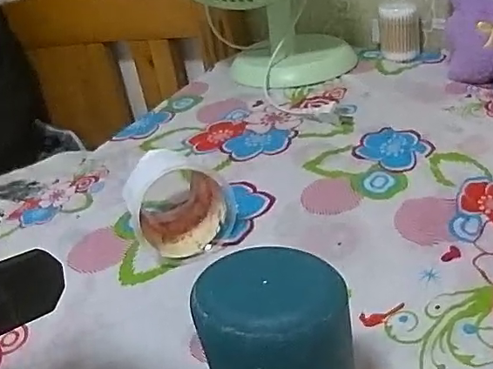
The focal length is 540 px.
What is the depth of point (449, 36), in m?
0.610
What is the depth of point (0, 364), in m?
0.336
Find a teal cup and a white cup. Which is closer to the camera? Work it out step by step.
Teal cup: at (277, 353), depth ≈ 19.9 cm
White cup: at (178, 211), depth ≈ 46.0 cm
Comparison: 19.9 < 46.0
Closer to the camera: teal cup
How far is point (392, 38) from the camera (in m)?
0.684
